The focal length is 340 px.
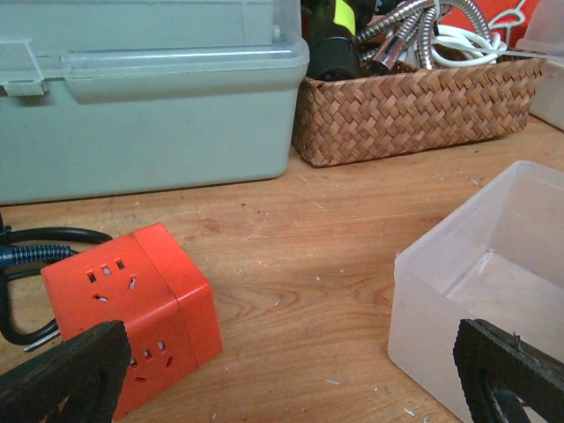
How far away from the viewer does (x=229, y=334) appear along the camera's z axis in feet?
0.652

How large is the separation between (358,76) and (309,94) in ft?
0.151

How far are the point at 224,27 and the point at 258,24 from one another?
0.079ft

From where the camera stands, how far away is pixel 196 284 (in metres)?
0.154

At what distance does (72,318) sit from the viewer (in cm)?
13.7

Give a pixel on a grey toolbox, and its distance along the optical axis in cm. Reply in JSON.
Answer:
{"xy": [151, 98], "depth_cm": 24.4}

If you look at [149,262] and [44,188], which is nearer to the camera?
[149,262]

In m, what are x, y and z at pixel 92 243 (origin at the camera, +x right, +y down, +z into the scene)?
(-0.144, 0.020, 0.250)

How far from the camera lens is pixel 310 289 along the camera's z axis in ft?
0.742

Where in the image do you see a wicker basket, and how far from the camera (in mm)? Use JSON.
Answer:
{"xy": [414, 106], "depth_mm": 327}

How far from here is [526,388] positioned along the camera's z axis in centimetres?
6.7

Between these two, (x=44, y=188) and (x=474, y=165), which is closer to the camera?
(x=44, y=188)

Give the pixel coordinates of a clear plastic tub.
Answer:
(485, 265)

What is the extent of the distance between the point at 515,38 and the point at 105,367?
653 mm

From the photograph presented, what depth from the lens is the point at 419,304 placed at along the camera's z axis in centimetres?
14.6

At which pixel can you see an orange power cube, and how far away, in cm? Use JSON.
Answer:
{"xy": [142, 312], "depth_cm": 14.1}

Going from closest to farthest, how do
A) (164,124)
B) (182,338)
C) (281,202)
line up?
1. (182,338)
2. (164,124)
3. (281,202)

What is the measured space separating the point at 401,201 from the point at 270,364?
18.7 centimetres

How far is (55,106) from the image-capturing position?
235 millimetres

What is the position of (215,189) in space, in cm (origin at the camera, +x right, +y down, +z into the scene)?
(-6.6, -2.4, 31.5)

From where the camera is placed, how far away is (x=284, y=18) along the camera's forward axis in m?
0.253
